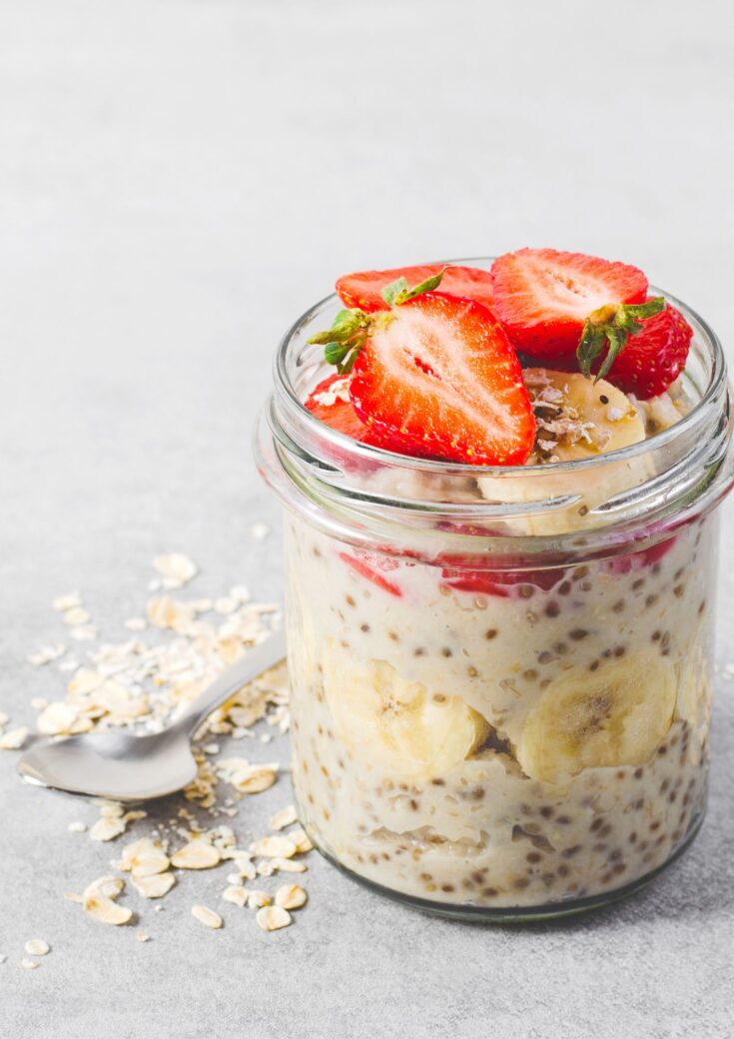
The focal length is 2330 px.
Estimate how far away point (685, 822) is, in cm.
45.3
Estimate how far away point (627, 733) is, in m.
0.426
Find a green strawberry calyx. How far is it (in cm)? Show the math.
Pixel: (364, 322)
Opposite edges: (324, 356), (444, 267)
Size in the image = √((444 − 324)² + (356 − 267)²) = 149 px
True size ≈ 2.7 cm
Distance from the camera = focal length × true size ÷ size in the image = 2330 × 2.7 ÷ 149 = 42.2 cm
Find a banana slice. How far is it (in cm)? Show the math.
Pixel: (573, 439)
Opposite edges: (533, 531), (604, 381)
Size in the image = √((604 − 533)² + (531 − 381)²) = 166 px
True size ≈ 2.9 cm
Distance from the camera = focal length × true size ÷ size in the image = 2330 × 2.9 ÷ 166 = 40.7 cm
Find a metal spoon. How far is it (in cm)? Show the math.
Pixel: (142, 754)
Opposite edges: (38, 785), (284, 654)
Size in the image = √((284 − 38)² + (785 − 654)²) = 279 px
True size ≈ 5.8 cm
Distance from the camera = focal length × true size ÷ size in the image = 2330 × 5.8 ÷ 279 = 48.4 cm
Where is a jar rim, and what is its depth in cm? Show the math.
Pixel: (503, 469)
Opposite edges: (295, 410), (718, 394)
Size in the image = √((718 − 295)² + (410 − 394)²) = 423 px
True size ≈ 7.4 cm
Distance from the camera = focal length × true size ÷ size in the image = 2330 × 7.4 ÷ 423 = 40.8 cm
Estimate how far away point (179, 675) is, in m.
0.519
